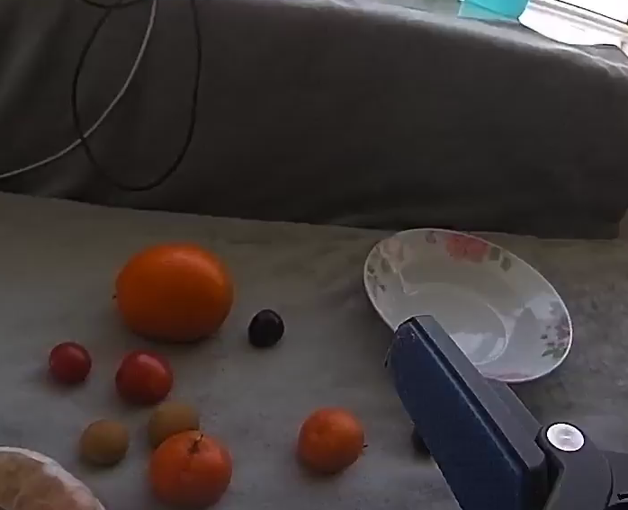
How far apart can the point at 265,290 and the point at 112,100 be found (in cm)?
20.2

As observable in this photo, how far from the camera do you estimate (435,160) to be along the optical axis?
1.750 feet

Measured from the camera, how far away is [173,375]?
1.093 feet

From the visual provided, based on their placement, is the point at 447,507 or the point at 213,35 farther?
the point at 213,35

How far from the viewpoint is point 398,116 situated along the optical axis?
49.7 centimetres

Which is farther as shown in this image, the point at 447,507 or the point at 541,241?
the point at 541,241

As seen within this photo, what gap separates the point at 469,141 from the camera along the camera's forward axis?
1.741 ft

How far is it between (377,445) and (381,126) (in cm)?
29.0

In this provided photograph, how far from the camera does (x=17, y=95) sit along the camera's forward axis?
39.9 cm

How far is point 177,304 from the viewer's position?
336 mm

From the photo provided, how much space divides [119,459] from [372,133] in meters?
0.355

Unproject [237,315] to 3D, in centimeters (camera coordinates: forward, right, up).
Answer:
(39.2, -5.3, -4.3)

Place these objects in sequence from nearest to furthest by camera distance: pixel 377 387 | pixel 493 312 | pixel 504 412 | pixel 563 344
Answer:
pixel 504 412, pixel 377 387, pixel 563 344, pixel 493 312

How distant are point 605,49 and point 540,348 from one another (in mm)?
423

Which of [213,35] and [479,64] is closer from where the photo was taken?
[213,35]

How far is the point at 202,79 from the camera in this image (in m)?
0.433

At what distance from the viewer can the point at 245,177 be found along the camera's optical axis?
0.496 m

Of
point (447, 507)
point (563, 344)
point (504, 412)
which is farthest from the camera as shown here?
point (563, 344)

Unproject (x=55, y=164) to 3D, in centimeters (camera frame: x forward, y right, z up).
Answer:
(44.7, -22.8, 7.8)

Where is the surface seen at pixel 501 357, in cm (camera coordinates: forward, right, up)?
(40.6, 14.7, -8.1)

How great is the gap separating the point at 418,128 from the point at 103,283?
0.315m

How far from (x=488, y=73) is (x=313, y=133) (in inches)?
7.18

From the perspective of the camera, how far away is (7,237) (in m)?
0.388
